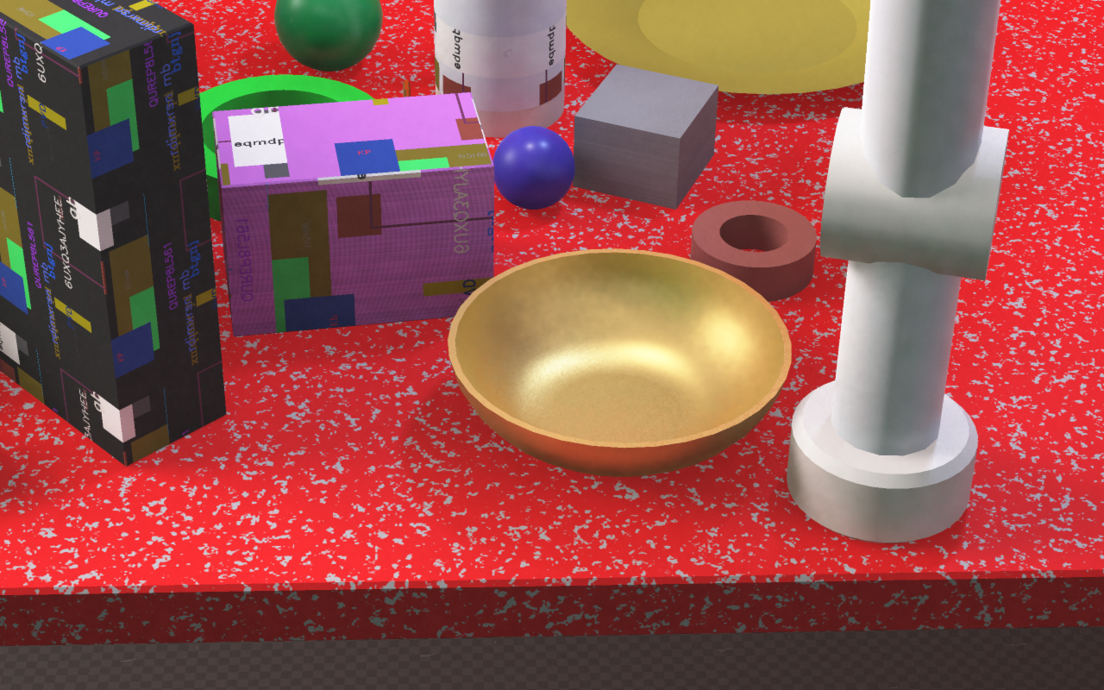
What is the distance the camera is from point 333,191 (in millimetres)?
971

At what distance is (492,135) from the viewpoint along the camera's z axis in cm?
115.2

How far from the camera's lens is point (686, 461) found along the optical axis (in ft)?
2.939

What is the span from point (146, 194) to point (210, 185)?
203 millimetres

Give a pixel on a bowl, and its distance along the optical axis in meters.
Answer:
(619, 360), 0.989 meters

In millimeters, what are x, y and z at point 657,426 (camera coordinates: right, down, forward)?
(44, 34, 951)

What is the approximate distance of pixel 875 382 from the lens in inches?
34.22

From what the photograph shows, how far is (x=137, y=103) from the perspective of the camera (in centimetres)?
84.9

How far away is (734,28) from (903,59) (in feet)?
1.579

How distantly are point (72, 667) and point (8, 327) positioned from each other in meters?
0.975

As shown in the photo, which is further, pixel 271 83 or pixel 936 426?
pixel 271 83

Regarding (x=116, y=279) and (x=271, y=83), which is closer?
(x=116, y=279)

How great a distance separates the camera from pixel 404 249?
0.995 metres

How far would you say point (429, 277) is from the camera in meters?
1.005

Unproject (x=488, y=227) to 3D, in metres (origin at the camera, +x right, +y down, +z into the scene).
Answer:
(-0.028, -0.052, 0.996)

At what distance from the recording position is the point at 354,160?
97.9 centimetres

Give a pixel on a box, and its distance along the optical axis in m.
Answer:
[354,211], 0.979 m
